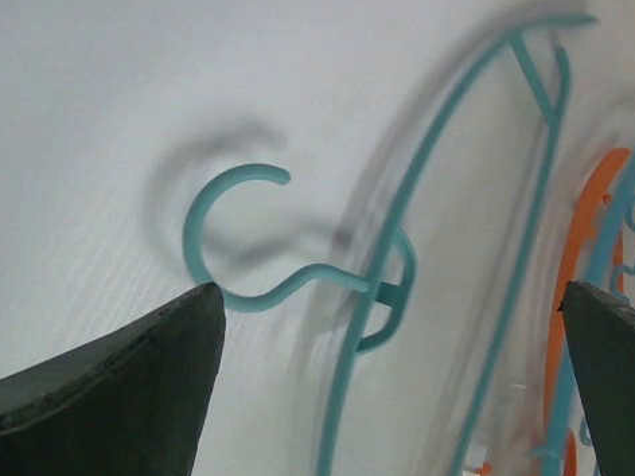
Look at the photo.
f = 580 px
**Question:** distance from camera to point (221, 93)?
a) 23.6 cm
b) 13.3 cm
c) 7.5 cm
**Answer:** a)

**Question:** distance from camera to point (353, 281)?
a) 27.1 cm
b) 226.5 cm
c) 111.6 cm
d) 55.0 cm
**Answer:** a)

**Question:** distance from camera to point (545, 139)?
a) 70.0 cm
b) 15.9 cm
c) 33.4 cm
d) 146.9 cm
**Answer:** c)

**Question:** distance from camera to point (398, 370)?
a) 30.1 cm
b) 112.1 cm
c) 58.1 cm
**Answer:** a)

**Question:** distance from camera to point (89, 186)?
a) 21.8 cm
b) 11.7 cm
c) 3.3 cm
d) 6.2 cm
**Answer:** a)

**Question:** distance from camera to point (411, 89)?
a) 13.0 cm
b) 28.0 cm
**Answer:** b)

